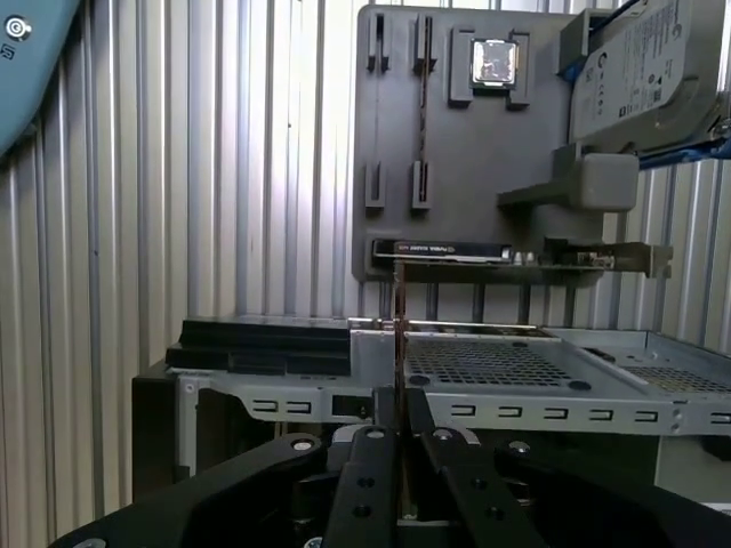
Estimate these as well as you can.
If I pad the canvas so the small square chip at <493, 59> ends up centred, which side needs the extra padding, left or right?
right
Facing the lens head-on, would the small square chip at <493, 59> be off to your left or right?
left
